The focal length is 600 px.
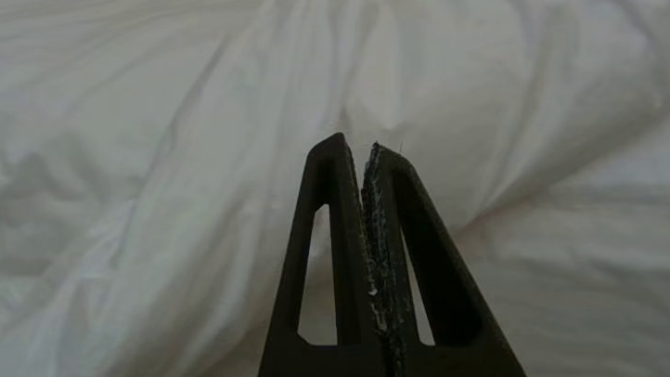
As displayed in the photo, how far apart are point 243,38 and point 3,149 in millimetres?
214

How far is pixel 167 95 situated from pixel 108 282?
0.19 metres

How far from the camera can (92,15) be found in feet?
2.00

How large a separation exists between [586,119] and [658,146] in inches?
3.20

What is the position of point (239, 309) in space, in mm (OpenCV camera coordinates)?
(-61, 76, 377)

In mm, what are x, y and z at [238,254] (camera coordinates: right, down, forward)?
(-60, 41, 368)

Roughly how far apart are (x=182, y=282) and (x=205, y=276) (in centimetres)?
1.5

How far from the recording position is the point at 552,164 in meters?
0.41

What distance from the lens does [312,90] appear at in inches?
15.36

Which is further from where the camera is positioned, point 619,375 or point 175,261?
point 619,375

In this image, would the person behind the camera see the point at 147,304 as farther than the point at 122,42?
No

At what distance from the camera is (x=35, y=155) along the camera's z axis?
46.2 cm

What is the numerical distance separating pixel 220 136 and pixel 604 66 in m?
0.26

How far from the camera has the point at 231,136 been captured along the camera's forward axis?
14.85 inches

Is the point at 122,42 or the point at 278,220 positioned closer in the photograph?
the point at 278,220

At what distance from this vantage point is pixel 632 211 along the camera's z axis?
1.445 feet

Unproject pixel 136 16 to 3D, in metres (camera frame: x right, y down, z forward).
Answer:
(-0.201, -0.174, 0.596)

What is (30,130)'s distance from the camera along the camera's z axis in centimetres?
46.8

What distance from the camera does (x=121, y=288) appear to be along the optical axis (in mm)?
343

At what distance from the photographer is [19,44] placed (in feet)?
1.78

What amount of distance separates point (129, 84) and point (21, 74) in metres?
0.10
